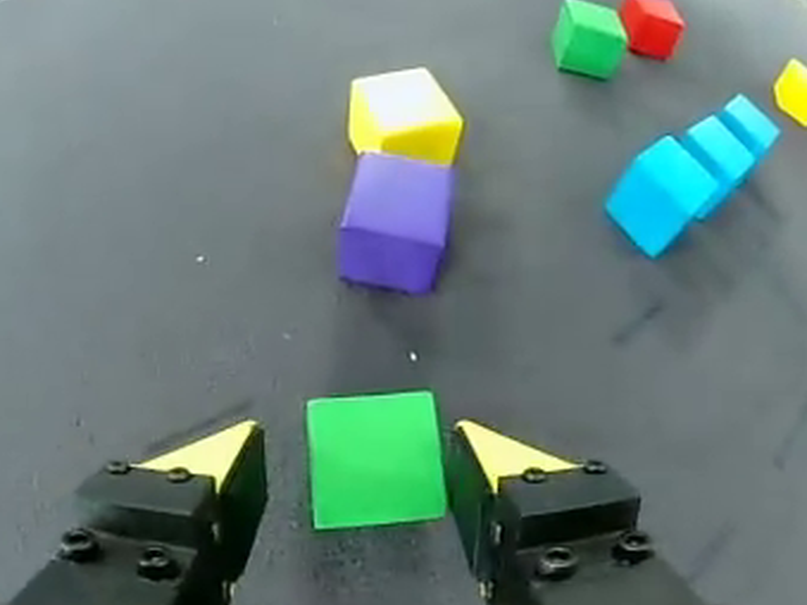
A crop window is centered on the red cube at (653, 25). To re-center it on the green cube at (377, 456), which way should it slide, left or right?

left

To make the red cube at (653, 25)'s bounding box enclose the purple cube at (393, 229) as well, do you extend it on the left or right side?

left

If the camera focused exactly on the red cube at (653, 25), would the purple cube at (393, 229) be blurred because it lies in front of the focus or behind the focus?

in front of the focus

